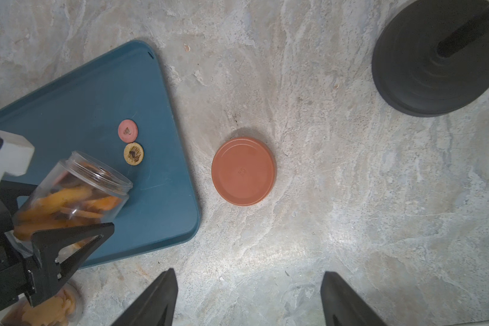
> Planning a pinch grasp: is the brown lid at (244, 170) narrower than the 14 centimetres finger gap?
yes
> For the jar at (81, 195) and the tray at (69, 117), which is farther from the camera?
tray
